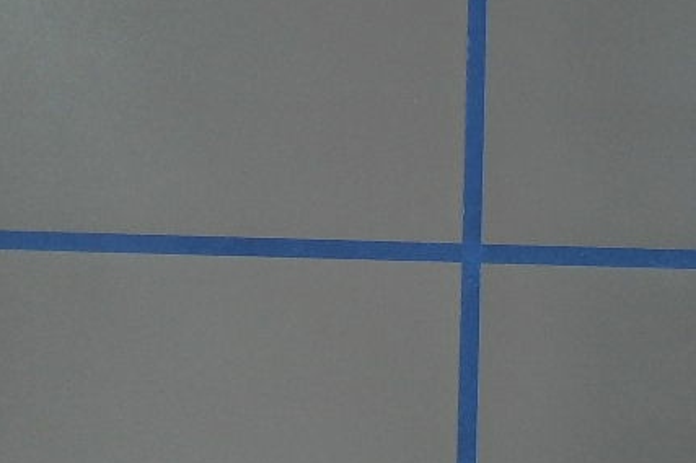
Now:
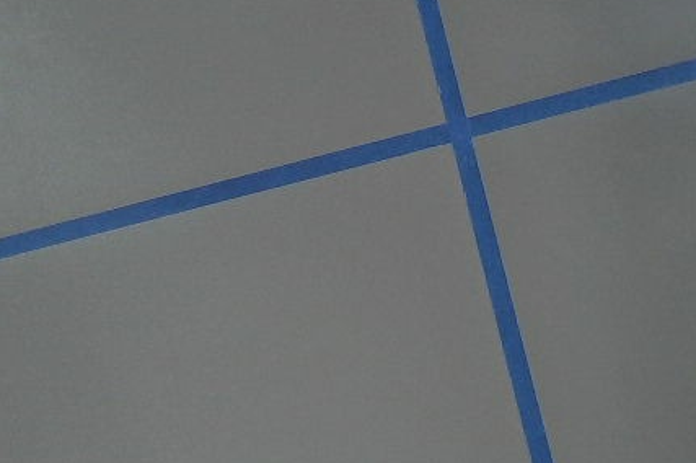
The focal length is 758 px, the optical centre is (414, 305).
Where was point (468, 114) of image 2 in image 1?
[483, 241]
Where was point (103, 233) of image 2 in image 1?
[117, 253]
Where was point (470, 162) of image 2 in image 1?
[473, 284]
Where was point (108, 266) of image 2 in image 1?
[112, 285]
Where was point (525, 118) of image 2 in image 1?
[534, 259]
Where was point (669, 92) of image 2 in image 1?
[670, 273]
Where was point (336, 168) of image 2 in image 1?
[350, 255]
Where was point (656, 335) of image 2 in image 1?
out of view
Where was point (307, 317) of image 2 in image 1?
[284, 384]
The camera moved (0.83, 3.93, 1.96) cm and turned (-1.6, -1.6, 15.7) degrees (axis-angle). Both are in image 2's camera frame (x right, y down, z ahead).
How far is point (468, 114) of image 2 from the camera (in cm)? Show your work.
In image 1: (483, 241)
Lens distortion: small
Without the rotation = (483, 241) rotated by (1.6, 1.6, -15.7) degrees = (481, 200)
Shift in y = 200 − 114 = 86 px
Pixels from centre = 200 − 305 = -105 px
Depth = (focal length × move down − pixels from centre × move ahead) / shift = (758 × 3.93 − (-105) × 1.96) / 86 = (2978.94 − (-205.8)) / 86 = 3184.74 / 86 = 37.0 cm
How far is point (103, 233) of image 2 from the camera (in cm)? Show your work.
In image 1: (117, 253)
Lens distortion: small
Without the rotation = (117, 253) rotated by (1.6, 1.6, -15.7) degrees = (135, 311)
Shift in y = 311 − 233 = 78 px
Pixels from centre = 311 − 305 = 6 px
Depth = (focal length × move down − pixels from centre × move ahead) / shift = (758 × 3.93 − 6 × 1.96) / 78 = (2978.94 − 11.76) / 78 = 2967.18 / 78 = 38.0 cm
